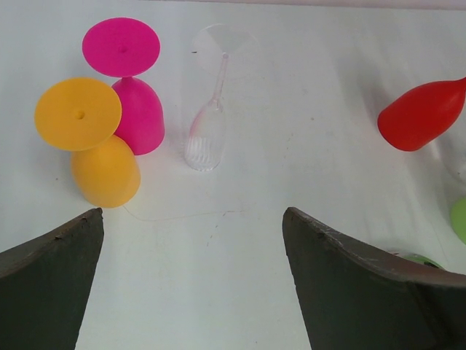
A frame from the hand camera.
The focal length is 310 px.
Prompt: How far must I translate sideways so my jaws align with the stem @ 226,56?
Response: For the stem @ 226,56: 1.1 inches to the right.

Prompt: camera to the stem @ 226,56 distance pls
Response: The depth is 10.6 inches.

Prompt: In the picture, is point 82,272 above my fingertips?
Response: No.

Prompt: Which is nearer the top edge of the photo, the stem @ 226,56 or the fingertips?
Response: The stem @ 226,56 is closer to the top edge than the fingertips.

